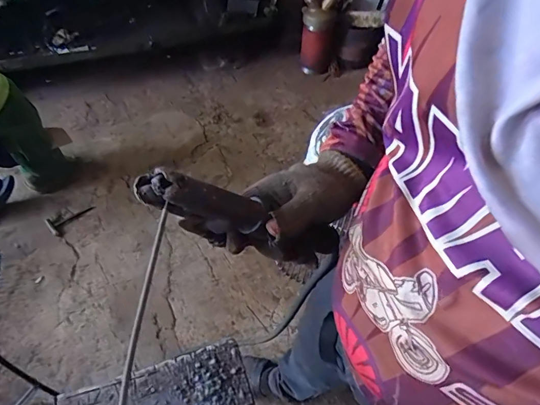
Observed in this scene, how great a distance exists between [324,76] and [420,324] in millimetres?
2157

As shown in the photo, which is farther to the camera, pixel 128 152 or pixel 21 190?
pixel 128 152

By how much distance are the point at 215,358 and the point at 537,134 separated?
0.256 m

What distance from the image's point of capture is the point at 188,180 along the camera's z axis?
28.9 cm

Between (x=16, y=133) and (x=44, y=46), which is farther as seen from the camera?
(x=44, y=46)

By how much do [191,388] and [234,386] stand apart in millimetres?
33

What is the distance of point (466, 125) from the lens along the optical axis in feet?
0.607

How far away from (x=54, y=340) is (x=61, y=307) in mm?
114

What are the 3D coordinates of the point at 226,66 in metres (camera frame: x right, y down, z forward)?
(-0.259, -0.797, 2.243)

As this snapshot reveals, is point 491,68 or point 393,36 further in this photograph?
point 393,36

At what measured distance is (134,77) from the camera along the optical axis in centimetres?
213.0

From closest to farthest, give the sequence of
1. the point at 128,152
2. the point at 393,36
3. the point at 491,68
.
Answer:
the point at 491,68 < the point at 393,36 < the point at 128,152

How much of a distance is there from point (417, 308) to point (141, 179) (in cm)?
21.5

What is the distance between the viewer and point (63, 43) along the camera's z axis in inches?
76.02

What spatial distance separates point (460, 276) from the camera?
0.756 ft

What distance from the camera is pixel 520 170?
17.8 cm

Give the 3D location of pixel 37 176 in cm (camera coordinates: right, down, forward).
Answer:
(-88.9, -9.9, 141.3)

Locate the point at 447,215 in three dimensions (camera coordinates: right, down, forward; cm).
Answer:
(11.1, 0.8, 24.9)

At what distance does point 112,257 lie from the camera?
1.429 meters

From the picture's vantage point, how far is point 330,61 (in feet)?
7.296

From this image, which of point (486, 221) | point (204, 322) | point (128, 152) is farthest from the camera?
point (128, 152)

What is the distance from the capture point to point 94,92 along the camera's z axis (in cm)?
195.0

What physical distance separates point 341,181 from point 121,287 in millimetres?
1167
